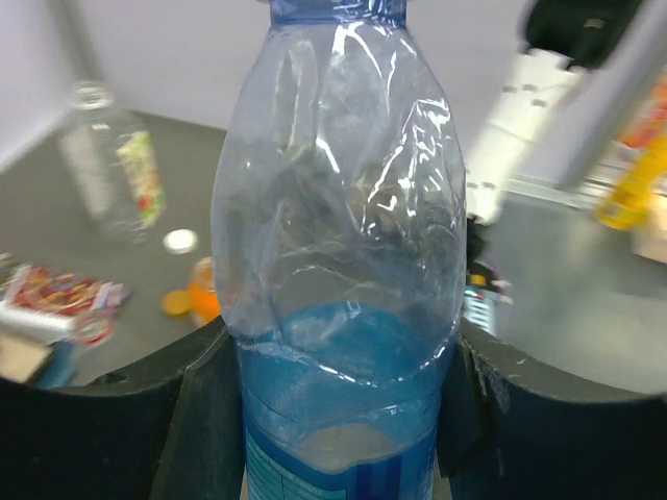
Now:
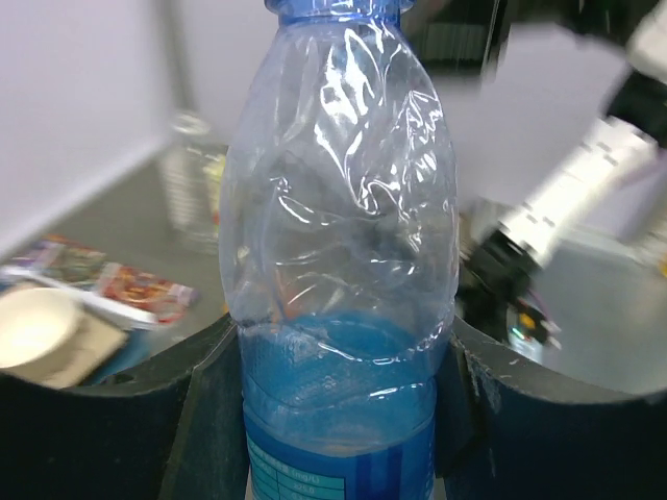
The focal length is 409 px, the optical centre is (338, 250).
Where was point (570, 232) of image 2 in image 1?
[511, 183]
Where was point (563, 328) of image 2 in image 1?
[512, 283]
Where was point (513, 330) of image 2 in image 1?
[466, 292]
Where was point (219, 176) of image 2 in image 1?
[139, 159]
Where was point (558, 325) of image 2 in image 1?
[507, 281]
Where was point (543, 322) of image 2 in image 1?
[495, 281]
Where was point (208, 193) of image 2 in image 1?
[128, 177]
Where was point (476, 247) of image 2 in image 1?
hidden
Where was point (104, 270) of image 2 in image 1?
[14, 275]
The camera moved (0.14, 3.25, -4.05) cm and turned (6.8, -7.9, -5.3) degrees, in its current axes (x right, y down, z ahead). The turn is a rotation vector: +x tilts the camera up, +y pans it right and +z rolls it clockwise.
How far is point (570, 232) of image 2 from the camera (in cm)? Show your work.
Same point in image 1: (511, 183)
Lens distortion: small
With the camera's turn undone = (511, 183) rotated by (-6.8, 7.9, 5.3) degrees = (583, 249)
Disparity in y = 249 − 232 = 17 px
Pixels from centre = 249 − 250 = -1 px
Depth = (focal length × move down − pixels from centre × move ahead) ÷ disparity = (409 × 3.25 − (-1) × (-4.05)) ÷ 17 = (1329.25 − 4.05) ÷ 17 = 1325.2 ÷ 17 = 78.0 cm
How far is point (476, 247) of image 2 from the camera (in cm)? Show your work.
Same point in image 1: hidden, so can't triangulate
Depth ≈ 55.3 cm
